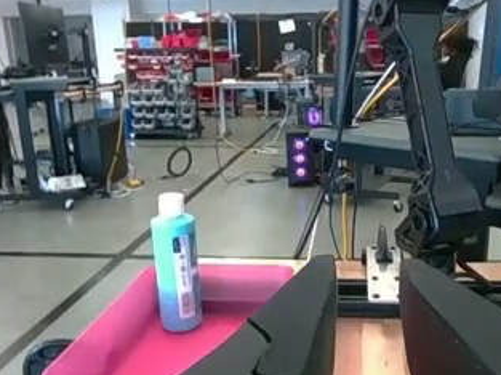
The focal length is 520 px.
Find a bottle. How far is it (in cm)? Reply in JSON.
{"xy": [173, 225], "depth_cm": 58.4}
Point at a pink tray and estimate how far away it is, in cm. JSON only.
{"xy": [122, 353], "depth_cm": 55.7}
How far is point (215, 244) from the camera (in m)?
3.120
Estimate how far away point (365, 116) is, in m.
1.257
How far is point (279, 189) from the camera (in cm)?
421.6
